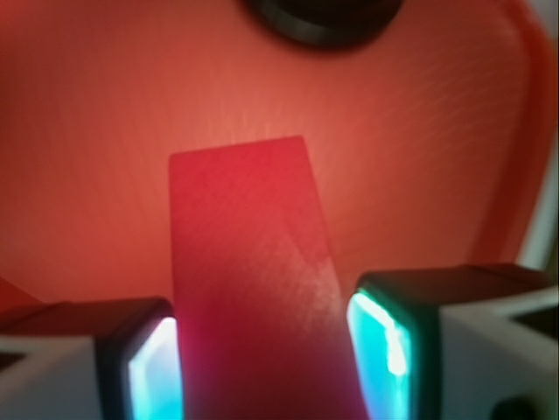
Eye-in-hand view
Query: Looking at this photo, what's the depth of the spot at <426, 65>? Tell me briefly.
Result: Approximately 18.1 cm.
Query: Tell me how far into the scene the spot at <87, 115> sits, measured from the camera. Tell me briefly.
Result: Depth: 15.7 cm.
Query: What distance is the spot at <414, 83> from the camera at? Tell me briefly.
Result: 17.9 cm, roughly.
